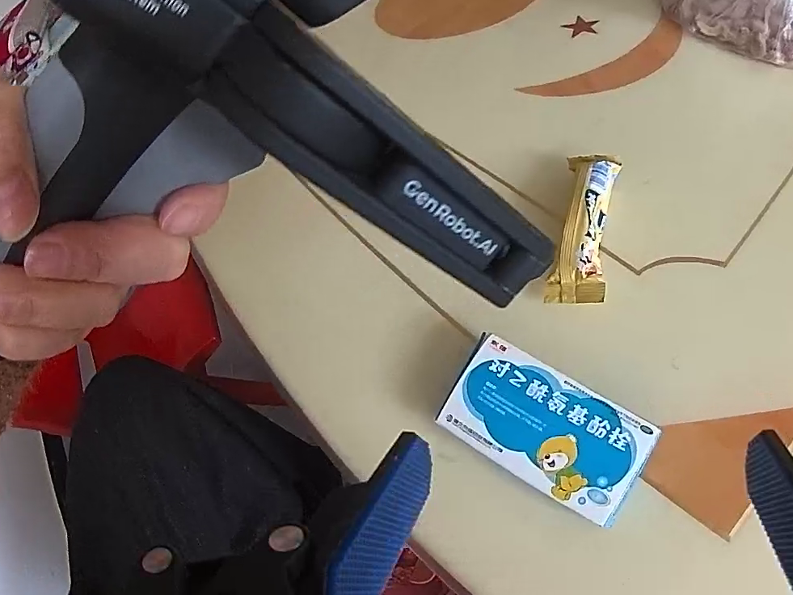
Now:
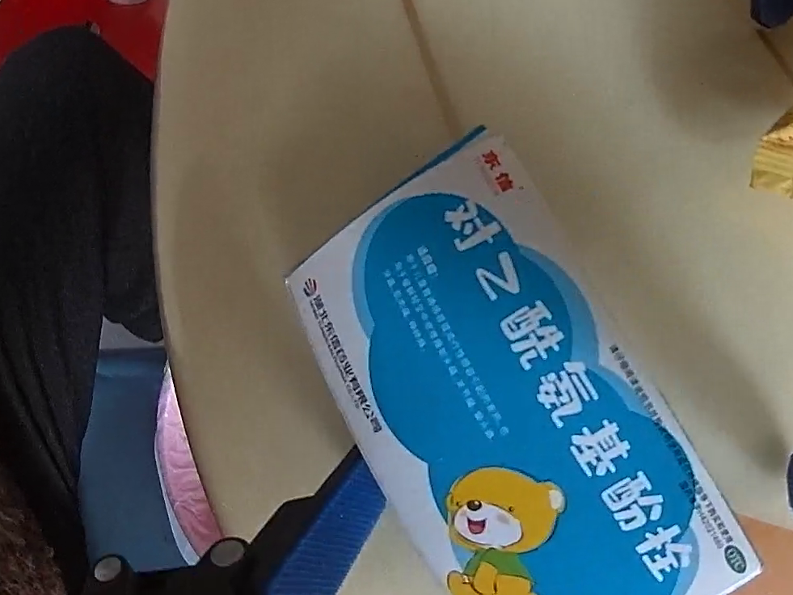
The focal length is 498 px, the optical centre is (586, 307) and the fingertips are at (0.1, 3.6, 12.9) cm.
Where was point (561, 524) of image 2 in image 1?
[579, 447]
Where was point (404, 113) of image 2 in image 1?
[441, 337]
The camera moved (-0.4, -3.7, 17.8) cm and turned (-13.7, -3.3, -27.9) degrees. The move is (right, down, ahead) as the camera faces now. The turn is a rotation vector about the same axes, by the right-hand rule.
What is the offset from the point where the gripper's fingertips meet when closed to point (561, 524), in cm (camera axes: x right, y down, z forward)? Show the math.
In image 1: (579, 447)
Lens distortion: small
Corrected for the turn = (579, 447) rotated by (13.7, 3.3, 27.9) degrees = (572, 317)
Disparity in y = 317 − 524 = -207 px
Pixels from centre = 317 − 307 = 10 px
Depth = (focal length × move down − pixels from centre × move ahead) ÷ disparity = (498 × (-3.7) − 10 × 17.8) ÷ (-207) = (-1842.6 − 178) ÷ (-207) = -2020.6 ÷ (-207) = 9.8 cm
Right of the camera ≈ -0.5 cm
Down from the camera ≈ 4.6 cm
Offset = (right, down, depth) − fingertips = (-0.5, 4.6, 9.8) − (0.1, 3.6, 12.9) = (-0.6, 1.0, -3.1) cm
Between the fingers? maybe
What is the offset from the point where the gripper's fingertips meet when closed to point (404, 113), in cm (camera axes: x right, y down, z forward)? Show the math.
In image 1: (441, 337)
Lens distortion: too large to triangulate
Depth by eye ≈ 13.1 cm
Right of the camera ≈ -5.3 cm
Down from the camera ≈ -5.7 cm
Offset = (right, down, depth) − fingertips = (-5.3, -5.7, 13.1) − (0.1, 3.6, 12.9) = (-5.4, -9.3, 0.2) cm
Between the fingers? no
